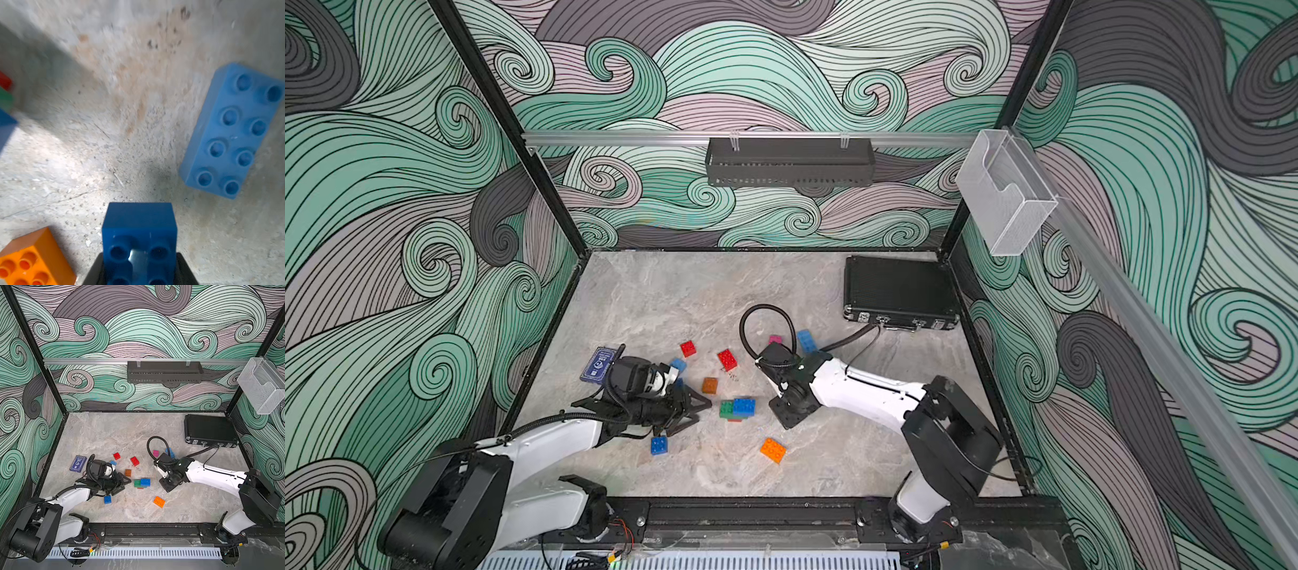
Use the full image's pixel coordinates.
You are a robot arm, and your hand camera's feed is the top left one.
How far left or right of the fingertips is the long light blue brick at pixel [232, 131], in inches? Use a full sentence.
The left-right offset of the long light blue brick at pixel [232, 131] with respect to the end effector is 2.0 in right.
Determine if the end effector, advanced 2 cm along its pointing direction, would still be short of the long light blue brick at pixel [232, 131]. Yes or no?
yes
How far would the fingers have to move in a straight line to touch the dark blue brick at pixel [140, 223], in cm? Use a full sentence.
From the fingertips, the distance to the dark blue brick at pixel [140, 223] comes to 3.1 cm.
